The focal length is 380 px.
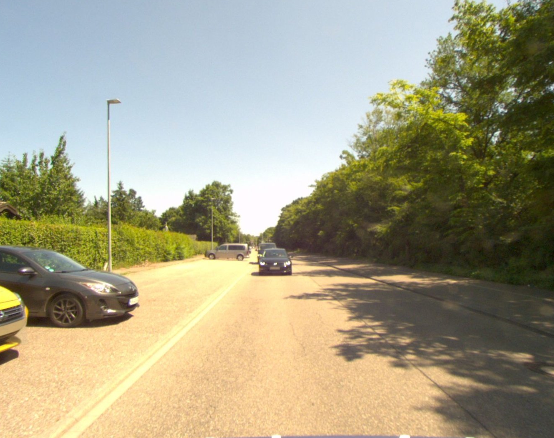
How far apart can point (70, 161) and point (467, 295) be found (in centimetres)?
1911

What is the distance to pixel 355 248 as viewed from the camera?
45747mm

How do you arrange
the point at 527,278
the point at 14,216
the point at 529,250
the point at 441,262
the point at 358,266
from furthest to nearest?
1. the point at 358,266
2. the point at 441,262
3. the point at 14,216
4. the point at 529,250
5. the point at 527,278

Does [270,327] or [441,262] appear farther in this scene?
[441,262]

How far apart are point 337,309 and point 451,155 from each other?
45.5ft

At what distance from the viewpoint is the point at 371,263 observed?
116ft

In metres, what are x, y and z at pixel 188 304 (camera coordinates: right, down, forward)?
(-2.49, 2.44, 10.56)

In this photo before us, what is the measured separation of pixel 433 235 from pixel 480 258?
3.73m

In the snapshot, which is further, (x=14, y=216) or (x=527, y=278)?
(x=14, y=216)

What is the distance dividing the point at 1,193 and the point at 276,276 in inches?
1389

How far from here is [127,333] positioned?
7181 mm

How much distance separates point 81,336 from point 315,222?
5999 centimetres

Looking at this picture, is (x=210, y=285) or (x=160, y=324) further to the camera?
(x=210, y=285)

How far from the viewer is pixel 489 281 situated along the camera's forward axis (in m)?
15.7

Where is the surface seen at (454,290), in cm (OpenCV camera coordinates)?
(706, 288, 1492)

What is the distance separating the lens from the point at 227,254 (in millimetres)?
40204

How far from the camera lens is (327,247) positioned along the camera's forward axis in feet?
212

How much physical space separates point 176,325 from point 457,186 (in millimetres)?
18653

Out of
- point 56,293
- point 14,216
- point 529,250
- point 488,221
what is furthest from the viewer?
point 488,221

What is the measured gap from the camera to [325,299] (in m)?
12.7

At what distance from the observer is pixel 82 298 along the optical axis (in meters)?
6.76

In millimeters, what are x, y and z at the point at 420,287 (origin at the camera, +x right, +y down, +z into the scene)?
(6322, 3027, 16484)

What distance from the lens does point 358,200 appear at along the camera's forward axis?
35.9m
